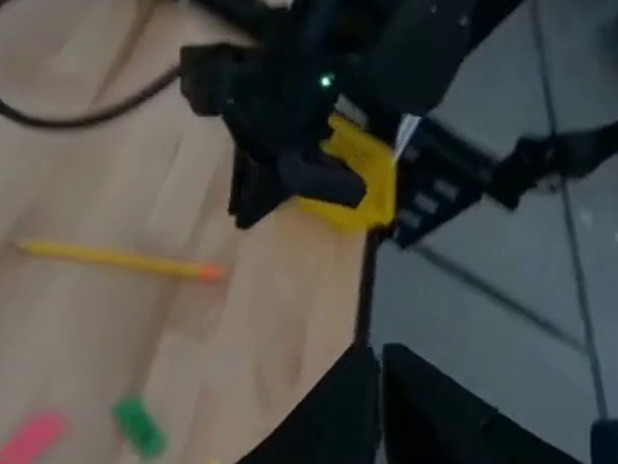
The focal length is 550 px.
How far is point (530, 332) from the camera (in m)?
2.31
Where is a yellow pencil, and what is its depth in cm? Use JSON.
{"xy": [41, 248], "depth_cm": 44.2}
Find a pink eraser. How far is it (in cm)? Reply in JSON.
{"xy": [41, 430], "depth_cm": 38.4}
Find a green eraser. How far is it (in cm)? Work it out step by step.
Position in the image: (143, 432)
Opposite edges: (121, 400), (156, 454)
Apparent span = sqrt((156 - 121)^2 + (454 - 400)^2) = 64 px
Actual span ≈ 5.0 cm
Depth = focal length * actual span / apparent span = 550 * 5.0 / 64 = 43.0 cm
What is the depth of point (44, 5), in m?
0.55
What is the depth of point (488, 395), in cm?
198.4
